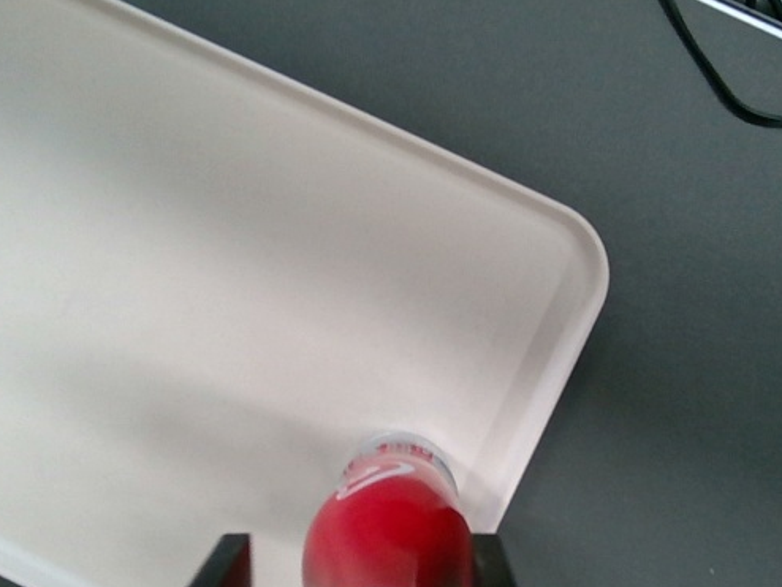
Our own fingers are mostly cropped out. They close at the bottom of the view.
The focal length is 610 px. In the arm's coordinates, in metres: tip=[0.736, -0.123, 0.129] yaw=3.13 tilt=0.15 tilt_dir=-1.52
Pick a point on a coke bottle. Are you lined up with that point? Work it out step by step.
Coke bottle: at (387, 546)
Where the gripper would land: (352, 561)
Error right in the image ~ 0.009 m
Error up in the image ~ 0.007 m
Image right, in the arm's axes = (cos(yaw), sin(yaw)) = (cos(3.13), sin(3.13)) = (-1.000, 0.012)
Image up, in the arm's axes = (-sin(yaw), cos(yaw)) = (-0.012, -1.000)
Move = error right * image right + error up * image up = 0.009 * (-1.000, 0.012) + 0.007 * (-0.012, -1.000) = (-0.009, -0.007) m
New position = tip + move = (0.736, -0.123) + (-0.009, -0.007) = (0.727, -0.130) m
Distance to move = sqrt((-0.009)**2 + (-0.007)**2) = 0.011 m
Lined up (within 0.02 m)? 0.011 < 0.02, so yes
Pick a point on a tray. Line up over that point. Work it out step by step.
Tray: at (116, 288)
Where the gripper would land: (352, 561)
Error right in the image ~ -0.122 m
Error up in the image ~ 0.088 m
Image right, in the arm's axes = (cos(yaw), sin(yaw)) = (cos(3.13), sin(3.13)) = (-1.000, 0.012)
Image up, in the arm's axes = (-sin(yaw), cos(yaw)) = (-0.012, -1.000)
Move = error right * image right + error up * image up = -0.122 * (-1.000, 0.012) + 0.088 * (-0.012, -1.000) = (0.121, -0.089) m
New position = tip + move = (0.736, -0.123) + (0.121, -0.089) = (0.857, -0.212) m
Distance to move = sqrt(0.121**2 + (-0.089)**2) = 0.150 m
Lined up to begin with (within 0.02 m)? 0.150 >= 0.02, so no
